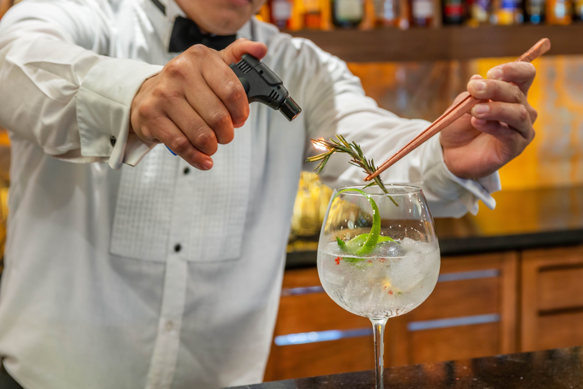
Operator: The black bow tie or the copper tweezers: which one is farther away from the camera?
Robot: Comparing how far the black bow tie and the copper tweezers are from the camera, the farther is the black bow tie.
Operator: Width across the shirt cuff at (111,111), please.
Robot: The true width of the shirt cuff at (111,111) is 7.8 cm.
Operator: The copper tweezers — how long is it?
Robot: The length of the copper tweezers is about 21.2 cm.
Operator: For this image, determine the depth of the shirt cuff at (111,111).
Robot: Along the camera's viewing axis, the shirt cuff at (111,111) is 71.7 cm out.
